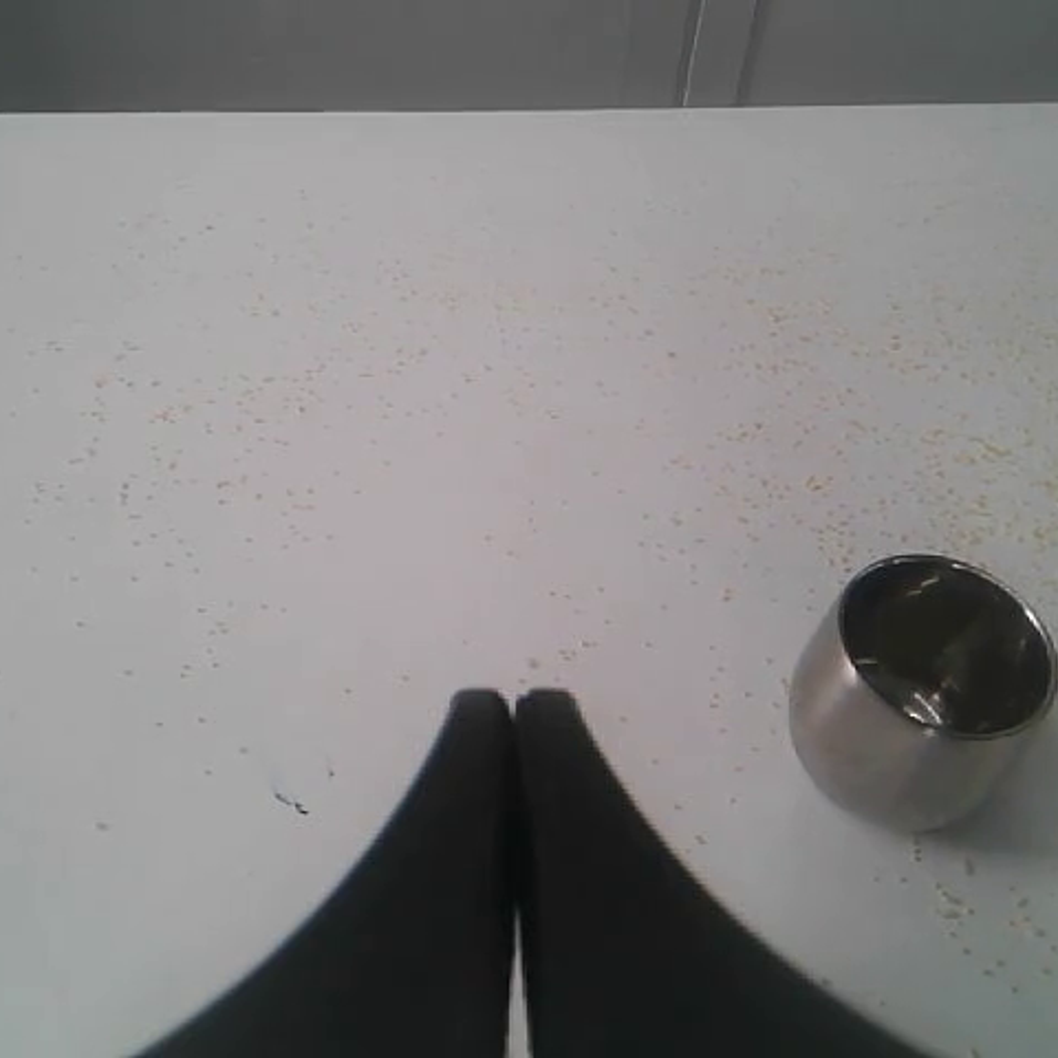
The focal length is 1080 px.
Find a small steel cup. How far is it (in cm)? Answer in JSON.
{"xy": [926, 673], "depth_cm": 38.9}
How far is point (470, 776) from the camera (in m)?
0.095
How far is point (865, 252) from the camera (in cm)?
58.5
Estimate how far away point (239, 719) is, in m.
0.395
